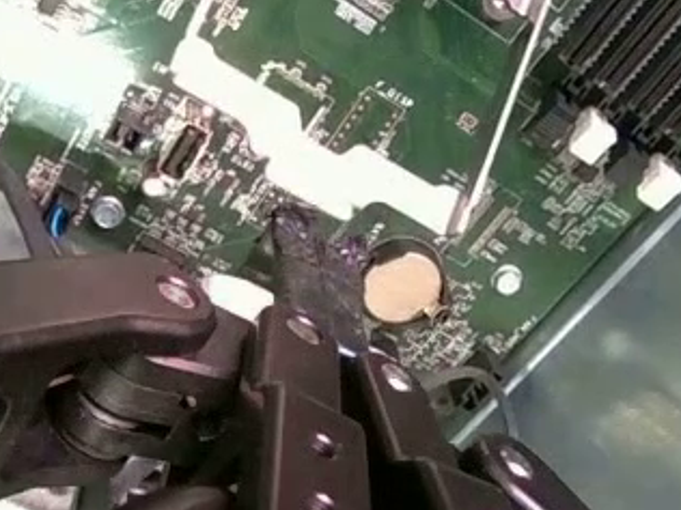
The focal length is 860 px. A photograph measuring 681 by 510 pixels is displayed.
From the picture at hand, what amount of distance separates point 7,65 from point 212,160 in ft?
0.163

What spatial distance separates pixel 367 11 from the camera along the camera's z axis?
0.619ft

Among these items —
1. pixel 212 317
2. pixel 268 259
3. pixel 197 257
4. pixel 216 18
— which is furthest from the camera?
pixel 197 257

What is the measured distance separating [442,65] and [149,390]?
0.117 meters

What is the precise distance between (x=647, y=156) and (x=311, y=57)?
0.075 m

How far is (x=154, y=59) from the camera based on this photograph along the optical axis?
18.7cm

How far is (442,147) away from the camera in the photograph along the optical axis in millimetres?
205

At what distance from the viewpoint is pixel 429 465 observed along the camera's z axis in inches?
3.99

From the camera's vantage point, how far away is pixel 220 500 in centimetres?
8.5

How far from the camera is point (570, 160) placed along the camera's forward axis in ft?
0.684

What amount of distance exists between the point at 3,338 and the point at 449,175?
0.459 feet

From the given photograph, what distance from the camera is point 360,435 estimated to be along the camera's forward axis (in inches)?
3.96

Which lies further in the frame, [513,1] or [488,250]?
[488,250]

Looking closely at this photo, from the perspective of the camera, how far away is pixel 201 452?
114mm

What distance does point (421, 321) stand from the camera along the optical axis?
0.224 metres

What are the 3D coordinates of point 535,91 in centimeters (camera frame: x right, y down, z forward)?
(4.2, -3.6, 20.1)

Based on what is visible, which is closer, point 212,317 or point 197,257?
point 212,317

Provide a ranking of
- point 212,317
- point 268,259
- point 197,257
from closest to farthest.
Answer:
point 212,317 < point 268,259 < point 197,257

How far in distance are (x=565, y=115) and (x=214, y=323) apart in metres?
0.100

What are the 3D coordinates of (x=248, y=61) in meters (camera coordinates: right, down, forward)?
(-0.020, -0.042, 0.190)

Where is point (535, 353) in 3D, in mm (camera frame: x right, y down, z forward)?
(50, 26, 230)

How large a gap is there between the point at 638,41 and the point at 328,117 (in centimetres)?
6.7
